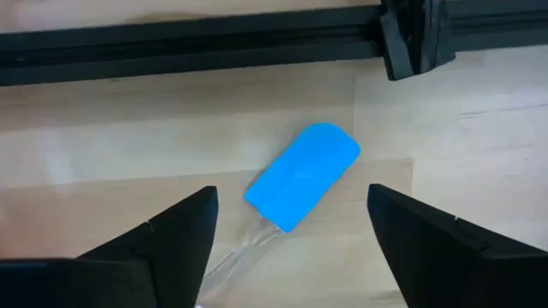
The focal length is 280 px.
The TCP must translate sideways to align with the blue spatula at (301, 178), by 5 mm to the right.
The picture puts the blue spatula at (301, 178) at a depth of 148 mm.
